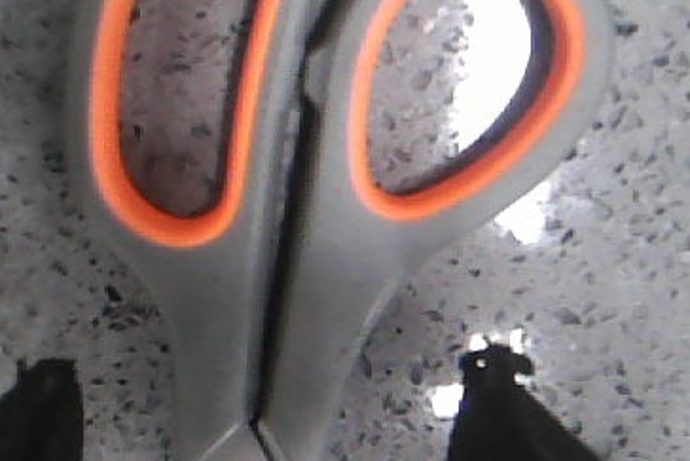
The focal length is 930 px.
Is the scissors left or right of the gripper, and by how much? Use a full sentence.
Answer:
The side offset from the fingertips to the scissors works out to 1 mm to the right.
